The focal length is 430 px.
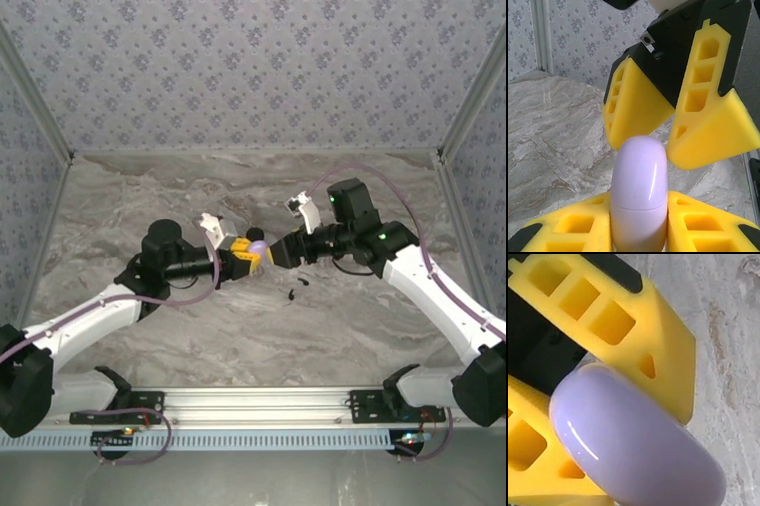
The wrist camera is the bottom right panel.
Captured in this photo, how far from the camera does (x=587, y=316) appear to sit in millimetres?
120

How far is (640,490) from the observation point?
9.4 centimetres

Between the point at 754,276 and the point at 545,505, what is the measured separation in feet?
1.173

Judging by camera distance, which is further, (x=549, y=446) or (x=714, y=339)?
(x=714, y=339)

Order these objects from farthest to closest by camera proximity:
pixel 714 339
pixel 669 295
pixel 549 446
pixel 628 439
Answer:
pixel 669 295, pixel 714 339, pixel 549 446, pixel 628 439

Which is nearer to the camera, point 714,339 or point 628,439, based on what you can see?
point 628,439

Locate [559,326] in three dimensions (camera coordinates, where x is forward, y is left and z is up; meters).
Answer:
(0.121, 0.020, 0.015)

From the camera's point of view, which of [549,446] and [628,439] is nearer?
[628,439]

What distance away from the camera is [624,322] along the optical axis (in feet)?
0.400

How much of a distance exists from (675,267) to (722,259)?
6.8 cm

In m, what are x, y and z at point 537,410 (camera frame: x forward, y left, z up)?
(0.117, 0.024, -0.008)

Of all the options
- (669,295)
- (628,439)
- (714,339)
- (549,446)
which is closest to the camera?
(628,439)

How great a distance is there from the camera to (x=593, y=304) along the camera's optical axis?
12.0 centimetres

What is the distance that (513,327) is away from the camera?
0.156 metres

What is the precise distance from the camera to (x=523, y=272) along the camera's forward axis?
12.6 centimetres

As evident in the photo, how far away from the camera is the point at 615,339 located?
0.398ft

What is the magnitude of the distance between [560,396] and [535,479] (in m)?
0.025

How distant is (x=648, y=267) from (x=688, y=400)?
1.463 feet

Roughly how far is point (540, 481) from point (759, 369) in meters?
0.299

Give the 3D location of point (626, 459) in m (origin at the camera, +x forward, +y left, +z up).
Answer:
(0.094, 0.001, -0.017)

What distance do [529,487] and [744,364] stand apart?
308 millimetres

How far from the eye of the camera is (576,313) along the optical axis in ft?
0.406

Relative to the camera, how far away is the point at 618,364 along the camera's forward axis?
115 mm
